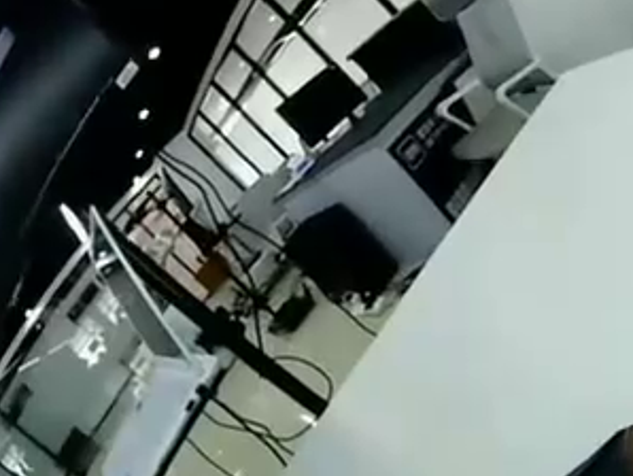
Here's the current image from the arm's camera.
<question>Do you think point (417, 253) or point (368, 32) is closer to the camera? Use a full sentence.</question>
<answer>The nearer to the camera, of point (417, 253) and point (368, 32), is point (417, 253).</answer>
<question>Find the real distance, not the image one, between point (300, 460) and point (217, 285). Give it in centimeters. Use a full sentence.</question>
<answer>A straight line from point (300, 460) to point (217, 285) would be 428 centimeters long.</answer>
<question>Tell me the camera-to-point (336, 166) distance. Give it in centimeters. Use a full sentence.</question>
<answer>From the viewpoint of this photo, point (336, 166) is 227 centimeters away.</answer>
